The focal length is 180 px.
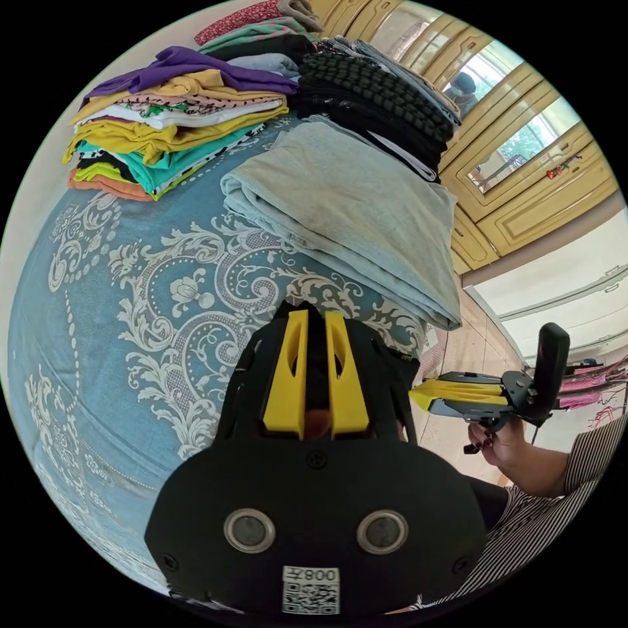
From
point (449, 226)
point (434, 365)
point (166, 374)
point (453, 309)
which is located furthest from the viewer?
point (434, 365)

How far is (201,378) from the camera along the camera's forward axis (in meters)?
0.206

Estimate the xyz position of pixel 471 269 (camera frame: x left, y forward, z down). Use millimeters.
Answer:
(-1458, 1322, -429)

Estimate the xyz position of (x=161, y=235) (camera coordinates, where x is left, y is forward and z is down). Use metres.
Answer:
(0.250, 0.227, -0.130)

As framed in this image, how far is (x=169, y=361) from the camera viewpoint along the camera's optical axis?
0.649ft

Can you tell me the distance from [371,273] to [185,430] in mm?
348

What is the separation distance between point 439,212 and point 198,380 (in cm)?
58.2

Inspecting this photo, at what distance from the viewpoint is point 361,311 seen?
0.282 metres

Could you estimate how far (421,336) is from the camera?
0.299 m

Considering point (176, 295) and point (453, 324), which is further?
point (453, 324)

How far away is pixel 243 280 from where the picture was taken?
0.249 metres

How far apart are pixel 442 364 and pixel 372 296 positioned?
4.522ft

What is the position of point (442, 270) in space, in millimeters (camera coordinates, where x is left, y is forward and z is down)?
(-237, 288, -83)

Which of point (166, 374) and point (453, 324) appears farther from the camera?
point (453, 324)

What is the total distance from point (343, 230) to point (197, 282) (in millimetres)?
213

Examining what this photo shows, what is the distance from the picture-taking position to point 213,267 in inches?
9.49

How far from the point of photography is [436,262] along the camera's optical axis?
28.7 cm

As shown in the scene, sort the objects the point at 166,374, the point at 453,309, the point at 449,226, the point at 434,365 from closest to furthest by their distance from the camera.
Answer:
the point at 166,374
the point at 453,309
the point at 449,226
the point at 434,365

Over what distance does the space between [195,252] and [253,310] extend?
132 millimetres

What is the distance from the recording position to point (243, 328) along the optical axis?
23.5 centimetres

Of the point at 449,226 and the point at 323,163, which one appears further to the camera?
the point at 449,226

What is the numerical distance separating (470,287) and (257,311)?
194.0 cm

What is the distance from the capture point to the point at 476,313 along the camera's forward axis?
1499 mm
